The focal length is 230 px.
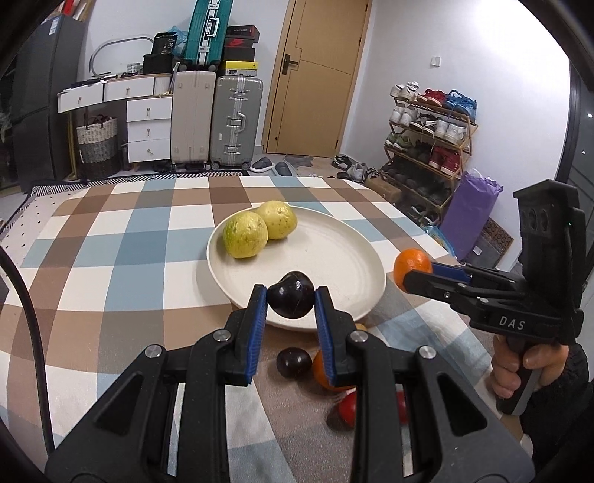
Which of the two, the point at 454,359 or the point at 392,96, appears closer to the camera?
the point at 454,359

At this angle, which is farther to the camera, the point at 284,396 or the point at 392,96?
the point at 392,96

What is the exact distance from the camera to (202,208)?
12.99 inches

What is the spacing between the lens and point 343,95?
6.991ft

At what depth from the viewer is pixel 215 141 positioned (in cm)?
152.8

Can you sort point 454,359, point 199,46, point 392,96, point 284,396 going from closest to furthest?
1. point 284,396
2. point 454,359
3. point 199,46
4. point 392,96

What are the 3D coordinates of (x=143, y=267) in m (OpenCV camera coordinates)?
(-0.162, 0.039, 0.211)

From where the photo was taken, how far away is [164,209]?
1.016ft

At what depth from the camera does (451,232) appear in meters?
1.201

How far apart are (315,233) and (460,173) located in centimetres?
144.8

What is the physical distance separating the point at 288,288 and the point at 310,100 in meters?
2.398

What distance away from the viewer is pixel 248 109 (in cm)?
145.7

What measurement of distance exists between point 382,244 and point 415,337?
171 millimetres

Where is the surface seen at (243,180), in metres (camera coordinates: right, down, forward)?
(-0.093, -0.103, 0.441)

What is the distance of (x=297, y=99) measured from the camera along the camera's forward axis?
201.3cm

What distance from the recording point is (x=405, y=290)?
17.1 centimetres

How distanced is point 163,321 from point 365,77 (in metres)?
2.703

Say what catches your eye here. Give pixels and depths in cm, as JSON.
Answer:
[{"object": "red fruit", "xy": [347, 409], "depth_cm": 11.6}, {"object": "plate", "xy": [334, 256], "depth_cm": 28.4}]
